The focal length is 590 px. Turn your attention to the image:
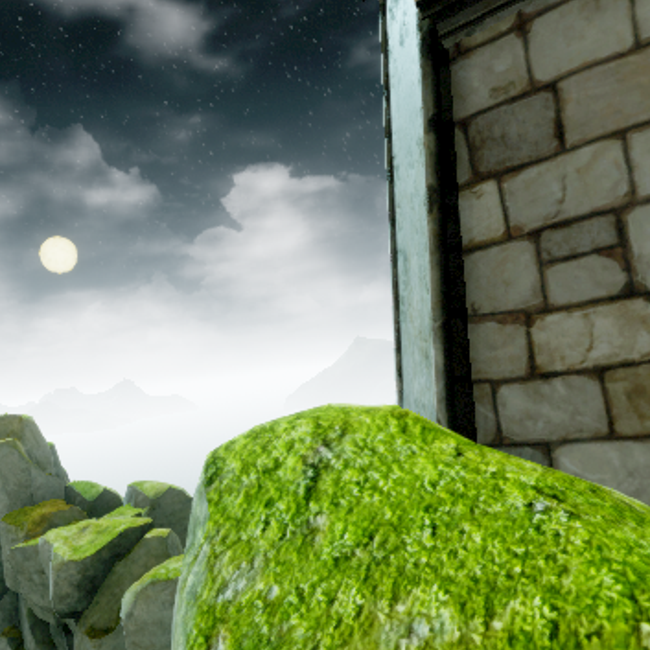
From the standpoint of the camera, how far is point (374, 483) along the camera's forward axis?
138 cm

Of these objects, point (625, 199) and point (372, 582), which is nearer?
point (372, 582)

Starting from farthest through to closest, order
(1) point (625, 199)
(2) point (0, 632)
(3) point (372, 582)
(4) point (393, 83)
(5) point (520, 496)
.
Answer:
(2) point (0, 632) > (4) point (393, 83) > (1) point (625, 199) > (5) point (520, 496) > (3) point (372, 582)

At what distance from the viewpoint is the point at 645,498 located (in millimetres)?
2899

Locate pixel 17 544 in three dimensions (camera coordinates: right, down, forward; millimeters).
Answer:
(-10519, 7507, 18425)

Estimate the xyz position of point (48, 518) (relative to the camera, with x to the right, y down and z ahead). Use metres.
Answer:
(-9.60, 6.73, 18.90)

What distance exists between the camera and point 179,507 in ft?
65.2

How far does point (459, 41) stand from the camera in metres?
3.48

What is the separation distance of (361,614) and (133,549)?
1740cm

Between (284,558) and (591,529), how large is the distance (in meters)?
0.59

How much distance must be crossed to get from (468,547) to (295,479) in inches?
20.0

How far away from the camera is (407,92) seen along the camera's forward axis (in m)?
3.79

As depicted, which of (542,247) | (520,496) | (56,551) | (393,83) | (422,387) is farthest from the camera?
(56,551)

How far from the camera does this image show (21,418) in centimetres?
2242

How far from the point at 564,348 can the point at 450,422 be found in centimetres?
67

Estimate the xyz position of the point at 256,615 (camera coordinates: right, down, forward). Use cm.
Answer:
(-14, 58, 112)

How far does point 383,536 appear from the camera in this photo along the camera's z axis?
1202 mm

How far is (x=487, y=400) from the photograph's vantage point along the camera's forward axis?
3316 mm

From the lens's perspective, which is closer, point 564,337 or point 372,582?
point 372,582

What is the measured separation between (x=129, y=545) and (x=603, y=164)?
16920 millimetres

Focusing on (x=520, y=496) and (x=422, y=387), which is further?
(x=422, y=387)

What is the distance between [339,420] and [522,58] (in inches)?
97.7

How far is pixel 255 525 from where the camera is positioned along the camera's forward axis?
53.8 inches
